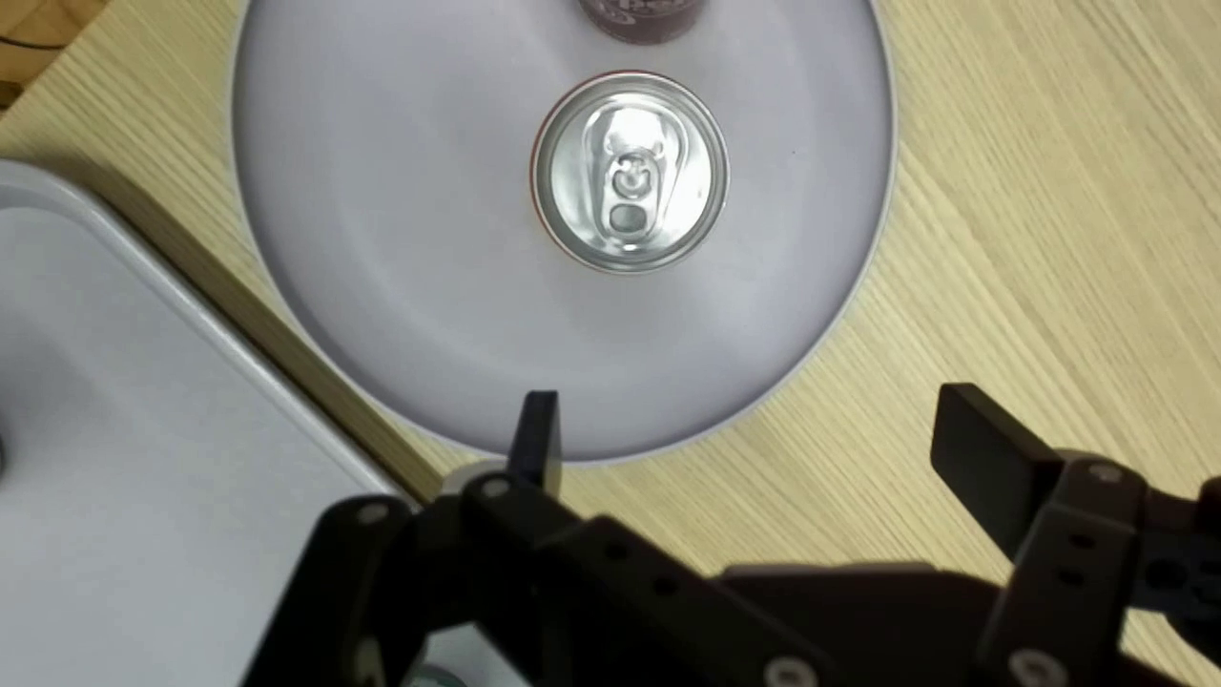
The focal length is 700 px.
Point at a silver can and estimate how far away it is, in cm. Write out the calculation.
Pixel: (630, 165)
Endpoints: (630, 72), (630, 272)
Size in the image = 272 − 72 = 200 px
Actual size ≈ 5.5 cm
Depth = focal length × actual size / size in the image = 700 × 5.5 / 200 = 19.2 cm
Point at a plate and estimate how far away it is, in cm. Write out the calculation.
Pixel: (396, 93)
Endpoints: (251, 230), (879, 230)
Size in the image = 879 − 251 = 628 px
Actual size ≈ 26.1 cm
Depth = focal length × actual size / size in the image = 700 × 26.1 / 628 = 29.1 cm
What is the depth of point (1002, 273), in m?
0.31
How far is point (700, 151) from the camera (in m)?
0.19
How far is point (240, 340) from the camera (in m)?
0.29
